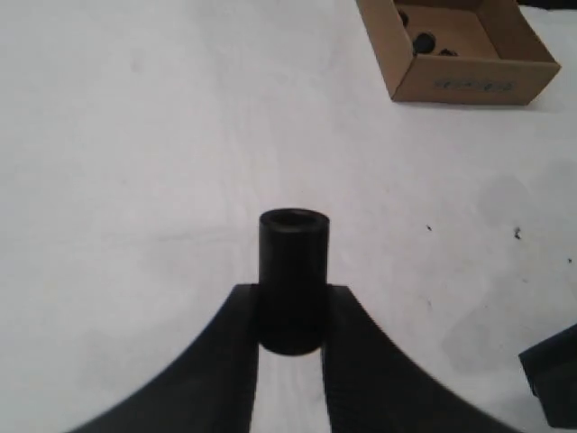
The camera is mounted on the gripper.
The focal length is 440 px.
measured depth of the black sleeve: 11 cm
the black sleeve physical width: 2 cm
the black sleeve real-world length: 4 cm
